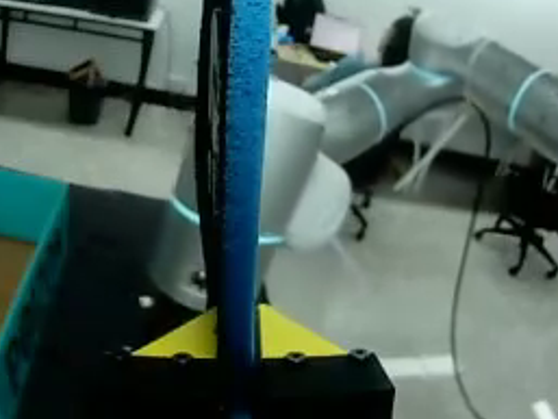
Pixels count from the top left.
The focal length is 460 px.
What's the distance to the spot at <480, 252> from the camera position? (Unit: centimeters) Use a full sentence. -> The spot at <480, 252> has a depth from the camera of 276 centimetres.
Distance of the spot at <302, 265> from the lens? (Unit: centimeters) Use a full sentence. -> Seen from the camera, the spot at <302, 265> lies at a depth of 222 centimetres.
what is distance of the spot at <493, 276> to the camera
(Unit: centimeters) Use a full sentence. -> The camera's distance to the spot at <493, 276> comes out to 257 centimetres.
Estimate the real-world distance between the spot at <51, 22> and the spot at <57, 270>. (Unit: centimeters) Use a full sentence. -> The spot at <51, 22> and the spot at <57, 270> sit about 276 centimetres from each other.
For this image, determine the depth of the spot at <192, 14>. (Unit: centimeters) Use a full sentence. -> The depth of the spot at <192, 14> is 283 centimetres.
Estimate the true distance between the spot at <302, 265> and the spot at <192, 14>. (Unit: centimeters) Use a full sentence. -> The distance separating the spot at <302, 265> and the spot at <192, 14> is roughly 182 centimetres.
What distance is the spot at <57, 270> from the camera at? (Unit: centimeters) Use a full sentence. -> In this image, the depth of the spot at <57, 270> is roughly 71 centimetres.
